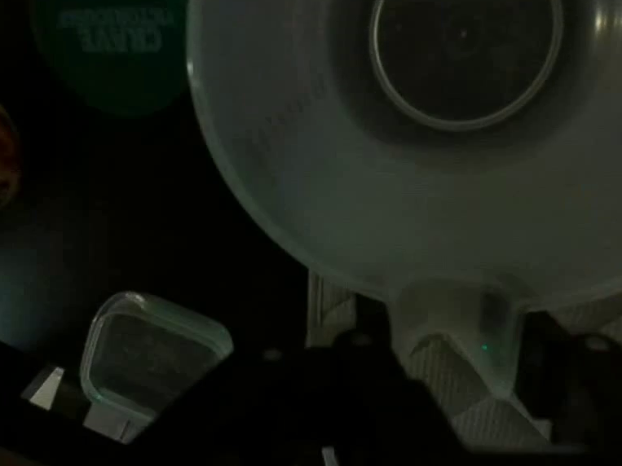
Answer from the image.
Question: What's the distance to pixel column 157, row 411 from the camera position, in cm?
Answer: 40.1 cm

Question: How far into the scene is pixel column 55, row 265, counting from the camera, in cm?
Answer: 36.9 cm

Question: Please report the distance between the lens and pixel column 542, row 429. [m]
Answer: 0.358 m

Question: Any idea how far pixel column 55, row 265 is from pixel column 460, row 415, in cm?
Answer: 26.6 cm

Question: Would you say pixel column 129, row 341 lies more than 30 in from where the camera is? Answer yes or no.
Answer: no

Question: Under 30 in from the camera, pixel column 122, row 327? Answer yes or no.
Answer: yes

